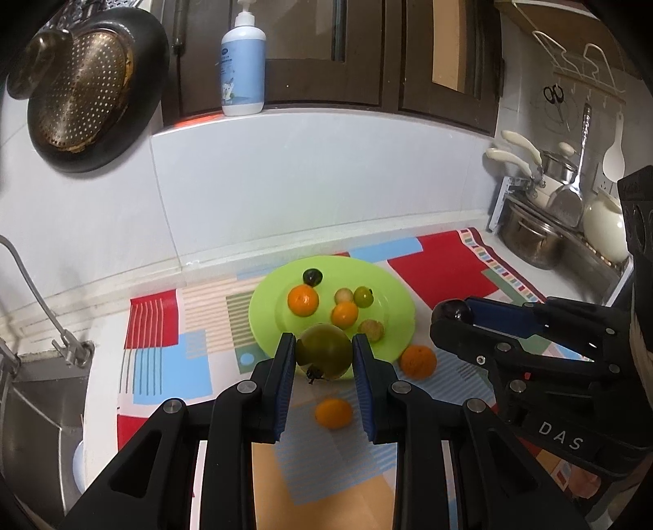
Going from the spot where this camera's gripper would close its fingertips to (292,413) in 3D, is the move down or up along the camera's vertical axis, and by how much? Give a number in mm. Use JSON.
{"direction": "down", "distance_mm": 105}

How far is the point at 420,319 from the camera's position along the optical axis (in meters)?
0.33

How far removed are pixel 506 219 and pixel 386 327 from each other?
0.49 meters

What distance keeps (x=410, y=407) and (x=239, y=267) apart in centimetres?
34.8

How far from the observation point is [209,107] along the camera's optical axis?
0.912ft

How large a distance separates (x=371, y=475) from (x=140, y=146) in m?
0.45

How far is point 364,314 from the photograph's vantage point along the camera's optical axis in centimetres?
33.3

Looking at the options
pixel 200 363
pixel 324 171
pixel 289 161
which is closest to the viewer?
pixel 200 363

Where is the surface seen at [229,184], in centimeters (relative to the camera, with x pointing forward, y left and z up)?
(30.7, 12.8, 12.5)

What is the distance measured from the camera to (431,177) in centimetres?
42.8

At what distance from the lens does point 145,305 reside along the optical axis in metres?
0.31

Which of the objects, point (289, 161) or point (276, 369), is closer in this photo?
point (276, 369)

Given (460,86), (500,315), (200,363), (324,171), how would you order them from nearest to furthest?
(500,315), (200,363), (324,171), (460,86)

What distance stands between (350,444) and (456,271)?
358 millimetres

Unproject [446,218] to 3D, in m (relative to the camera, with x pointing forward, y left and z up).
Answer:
(0.500, -0.272, 0.129)

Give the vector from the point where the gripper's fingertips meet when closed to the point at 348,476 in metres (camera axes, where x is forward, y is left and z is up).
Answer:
(0.044, -0.023, -0.149)

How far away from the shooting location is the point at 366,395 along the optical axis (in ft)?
0.27

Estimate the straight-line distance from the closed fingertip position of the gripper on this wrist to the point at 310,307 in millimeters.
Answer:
186

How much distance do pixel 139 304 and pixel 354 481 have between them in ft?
1.23

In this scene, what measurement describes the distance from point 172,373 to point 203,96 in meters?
0.38

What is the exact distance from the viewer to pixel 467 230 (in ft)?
1.70

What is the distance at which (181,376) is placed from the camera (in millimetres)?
248

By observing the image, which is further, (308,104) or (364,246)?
(364,246)

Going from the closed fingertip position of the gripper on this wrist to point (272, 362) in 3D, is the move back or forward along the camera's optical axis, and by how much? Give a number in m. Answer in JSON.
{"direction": "back", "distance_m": 0.027}

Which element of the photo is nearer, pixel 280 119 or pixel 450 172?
pixel 280 119

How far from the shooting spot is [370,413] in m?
0.07

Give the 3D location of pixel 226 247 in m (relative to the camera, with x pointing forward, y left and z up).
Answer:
(0.362, 0.149, 0.044)
